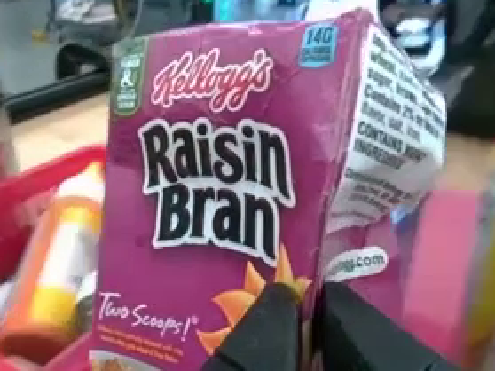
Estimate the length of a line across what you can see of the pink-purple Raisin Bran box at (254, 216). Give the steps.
Physical span ≈ 6.4 cm
Opposite edges: (105, 204), (394, 228)
Span in the image = √((394 − 105)² + (228 − 204)²) = 290 px
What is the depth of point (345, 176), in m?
0.103
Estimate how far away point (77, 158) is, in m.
0.304
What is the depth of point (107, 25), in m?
4.539
